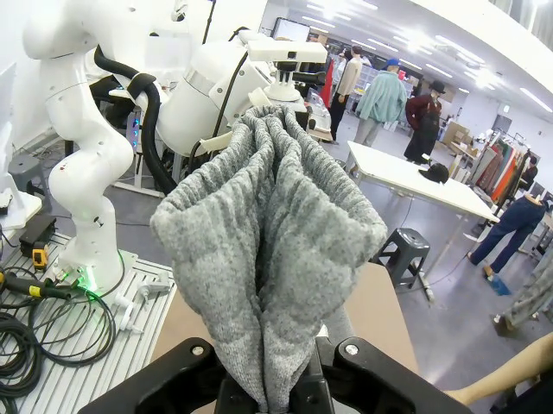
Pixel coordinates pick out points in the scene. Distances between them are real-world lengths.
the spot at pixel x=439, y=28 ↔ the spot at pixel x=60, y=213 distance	5.40 m.
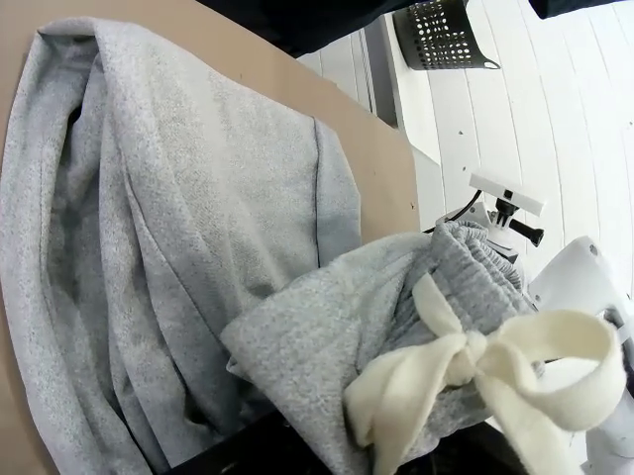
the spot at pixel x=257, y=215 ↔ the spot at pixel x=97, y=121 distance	0.13 m.
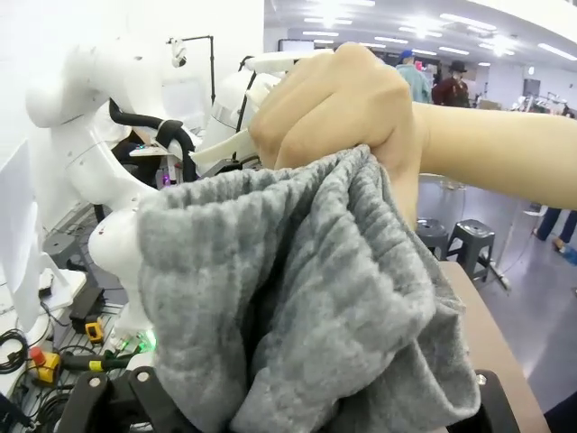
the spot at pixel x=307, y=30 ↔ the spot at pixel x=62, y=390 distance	7.58 m.
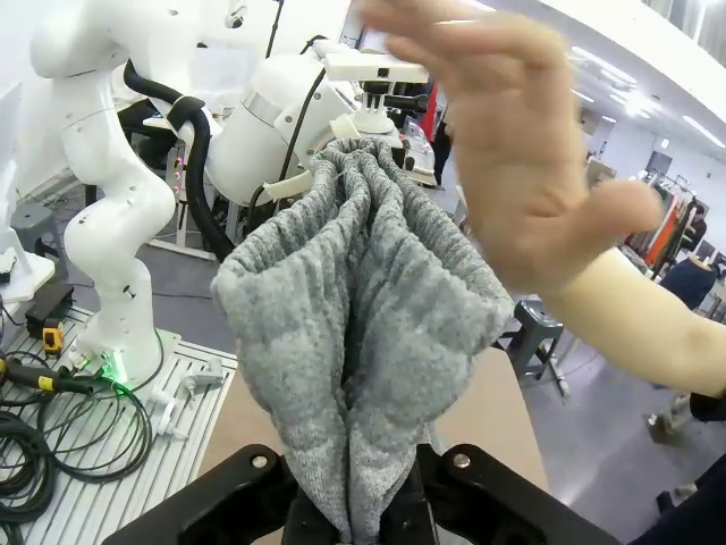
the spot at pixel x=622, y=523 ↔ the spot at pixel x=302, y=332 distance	2.26 m.
